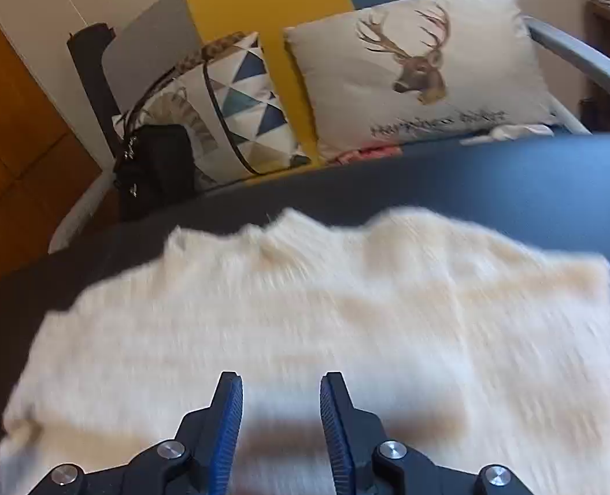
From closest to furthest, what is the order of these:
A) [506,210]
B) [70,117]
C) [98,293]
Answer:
[506,210]
[98,293]
[70,117]

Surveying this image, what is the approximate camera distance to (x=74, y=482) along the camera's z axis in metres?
0.05

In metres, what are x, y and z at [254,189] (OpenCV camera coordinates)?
(-0.055, -0.065, 0.389)

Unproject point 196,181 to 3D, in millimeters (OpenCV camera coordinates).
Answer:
(-270, -171, 864)

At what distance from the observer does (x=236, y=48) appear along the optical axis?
2.255 ft

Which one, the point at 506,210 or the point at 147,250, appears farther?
the point at 147,250

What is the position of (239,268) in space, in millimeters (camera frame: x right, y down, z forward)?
(-52, 16, 278)

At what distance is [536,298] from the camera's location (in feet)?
0.55

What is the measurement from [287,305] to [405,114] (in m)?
0.55

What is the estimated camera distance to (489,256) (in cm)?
20.0

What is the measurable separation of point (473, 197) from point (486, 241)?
5.7 cm

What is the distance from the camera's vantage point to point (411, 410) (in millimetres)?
151

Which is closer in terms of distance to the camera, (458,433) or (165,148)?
(458,433)

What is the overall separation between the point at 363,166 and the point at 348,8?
0.56 metres

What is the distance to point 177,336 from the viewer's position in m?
0.25

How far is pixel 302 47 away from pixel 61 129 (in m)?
1.21

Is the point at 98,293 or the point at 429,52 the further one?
the point at 429,52

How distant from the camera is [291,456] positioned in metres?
0.16

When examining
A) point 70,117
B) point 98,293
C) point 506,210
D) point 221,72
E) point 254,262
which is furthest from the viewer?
point 70,117

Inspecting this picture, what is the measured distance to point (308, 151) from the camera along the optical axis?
822 mm

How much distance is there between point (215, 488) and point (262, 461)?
0.11m

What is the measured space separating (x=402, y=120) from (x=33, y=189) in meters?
1.33

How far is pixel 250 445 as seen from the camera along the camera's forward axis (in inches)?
6.60
